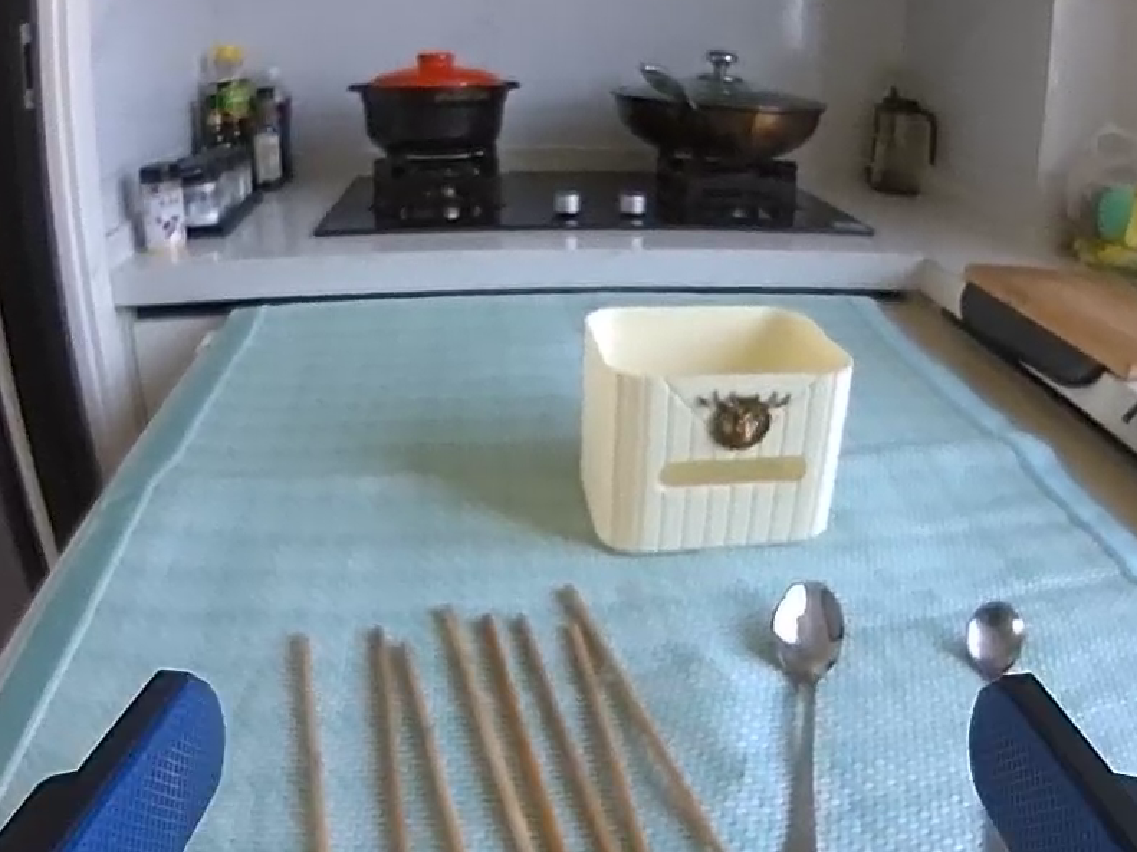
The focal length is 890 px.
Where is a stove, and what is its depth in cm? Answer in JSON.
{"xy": [413, 191], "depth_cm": 118.4}
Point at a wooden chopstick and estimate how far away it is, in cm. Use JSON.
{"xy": [572, 601], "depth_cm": 51.3}
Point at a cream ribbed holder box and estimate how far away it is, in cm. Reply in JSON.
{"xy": [716, 413], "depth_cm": 52.2}
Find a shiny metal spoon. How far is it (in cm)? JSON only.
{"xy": [804, 627], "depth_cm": 46.8}
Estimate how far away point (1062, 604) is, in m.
0.508
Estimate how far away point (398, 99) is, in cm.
113.9
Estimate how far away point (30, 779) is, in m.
0.348
